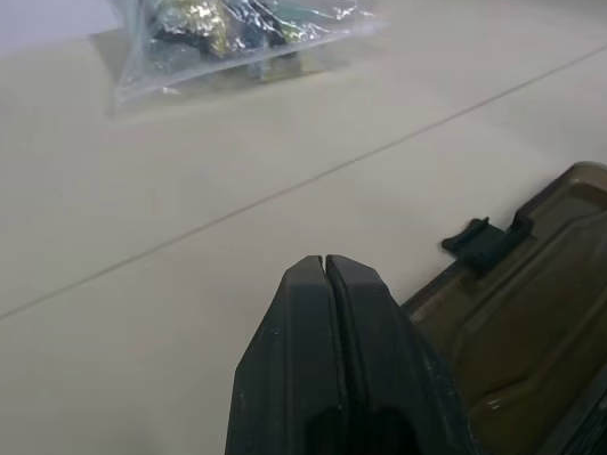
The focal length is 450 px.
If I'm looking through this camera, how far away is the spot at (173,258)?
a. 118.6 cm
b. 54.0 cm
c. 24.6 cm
c
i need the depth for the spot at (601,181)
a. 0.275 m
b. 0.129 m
a
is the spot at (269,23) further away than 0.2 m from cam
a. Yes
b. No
a
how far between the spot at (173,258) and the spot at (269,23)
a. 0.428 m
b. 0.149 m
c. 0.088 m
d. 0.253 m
d
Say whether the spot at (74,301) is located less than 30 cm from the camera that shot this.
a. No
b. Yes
b
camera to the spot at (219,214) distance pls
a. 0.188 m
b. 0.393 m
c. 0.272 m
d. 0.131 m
c
